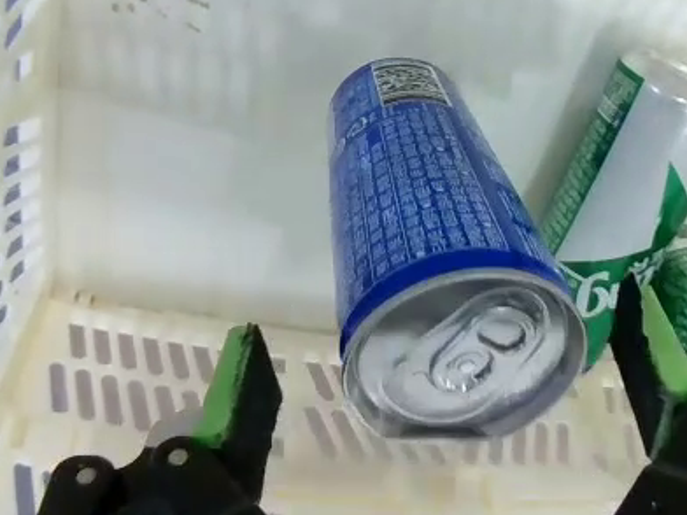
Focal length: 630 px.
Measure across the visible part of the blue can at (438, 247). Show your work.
Real span ~ 4.7 cm
Edges: (334, 253), (542, 243)
Apparent span = sqrt((542 - 334)**2 + (253 - 243)**2) = 208 px
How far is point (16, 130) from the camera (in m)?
0.19
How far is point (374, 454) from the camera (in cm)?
23.7
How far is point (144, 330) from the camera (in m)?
0.26
